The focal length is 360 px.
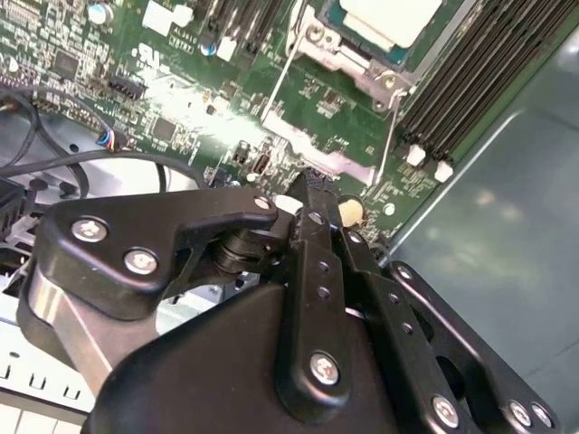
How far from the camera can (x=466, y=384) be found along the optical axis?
0.305 ft

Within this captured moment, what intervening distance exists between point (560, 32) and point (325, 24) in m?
0.120

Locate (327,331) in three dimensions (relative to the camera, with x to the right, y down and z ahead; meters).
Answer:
(0.008, 0.023, 0.071)

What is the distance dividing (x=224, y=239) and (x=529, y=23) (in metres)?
0.187

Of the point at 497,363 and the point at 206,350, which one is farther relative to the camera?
the point at 497,363

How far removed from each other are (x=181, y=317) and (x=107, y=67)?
0.137 m

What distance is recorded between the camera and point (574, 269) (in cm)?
13.1

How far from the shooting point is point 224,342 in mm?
65

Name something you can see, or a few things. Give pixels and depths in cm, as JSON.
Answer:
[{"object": "cpu cover", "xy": [384, 16], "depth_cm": 17.1}]

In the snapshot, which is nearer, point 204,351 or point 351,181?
point 204,351

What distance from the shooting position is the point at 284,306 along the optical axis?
3.15 inches

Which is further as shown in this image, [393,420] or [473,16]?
[473,16]

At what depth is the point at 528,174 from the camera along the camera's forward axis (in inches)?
6.68

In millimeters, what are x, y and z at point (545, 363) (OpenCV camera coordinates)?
(89, 51, 122)

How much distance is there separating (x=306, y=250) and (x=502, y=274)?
0.110 metres

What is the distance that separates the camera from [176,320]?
17.2 centimetres

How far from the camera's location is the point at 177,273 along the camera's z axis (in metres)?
0.093

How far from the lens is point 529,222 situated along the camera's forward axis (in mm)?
158
